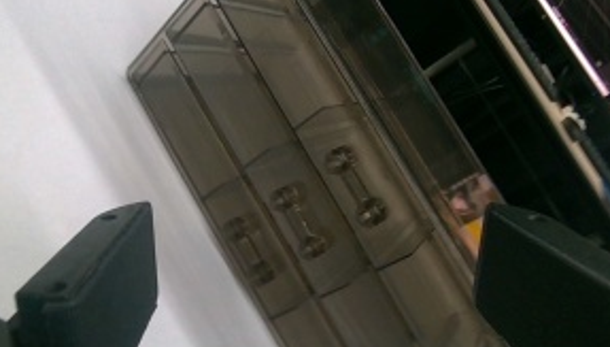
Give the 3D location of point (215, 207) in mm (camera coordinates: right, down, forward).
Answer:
(-46, 18, 235)

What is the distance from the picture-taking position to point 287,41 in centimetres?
20.3

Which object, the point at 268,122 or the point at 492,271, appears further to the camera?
the point at 268,122

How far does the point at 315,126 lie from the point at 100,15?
0.485ft

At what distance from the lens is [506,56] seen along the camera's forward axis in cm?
109.6

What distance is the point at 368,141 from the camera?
0.636 feet

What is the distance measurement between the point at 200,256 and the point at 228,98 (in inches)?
3.06

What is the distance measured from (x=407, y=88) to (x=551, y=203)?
1451 mm

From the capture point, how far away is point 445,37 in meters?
1.624

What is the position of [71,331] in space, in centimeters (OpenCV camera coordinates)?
(-3.2, 2.2, 6.0)

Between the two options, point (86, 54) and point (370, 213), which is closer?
point (370, 213)

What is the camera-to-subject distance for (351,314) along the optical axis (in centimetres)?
20.9

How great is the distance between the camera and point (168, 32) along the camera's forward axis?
22.8cm

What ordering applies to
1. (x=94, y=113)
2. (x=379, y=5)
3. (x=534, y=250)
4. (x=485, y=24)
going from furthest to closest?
(x=485, y=24) → (x=379, y=5) → (x=94, y=113) → (x=534, y=250)

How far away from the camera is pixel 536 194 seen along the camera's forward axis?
1557mm

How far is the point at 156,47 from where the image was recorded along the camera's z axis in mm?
234

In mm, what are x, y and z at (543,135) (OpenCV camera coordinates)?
(533, -85, 1079)

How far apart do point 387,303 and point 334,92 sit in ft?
0.305

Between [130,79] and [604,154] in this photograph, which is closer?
[130,79]

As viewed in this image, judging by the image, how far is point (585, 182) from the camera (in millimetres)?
1042

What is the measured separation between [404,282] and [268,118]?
3.68 inches

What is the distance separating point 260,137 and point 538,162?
1.535m

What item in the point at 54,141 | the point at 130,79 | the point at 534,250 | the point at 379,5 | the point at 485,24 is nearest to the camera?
the point at 534,250
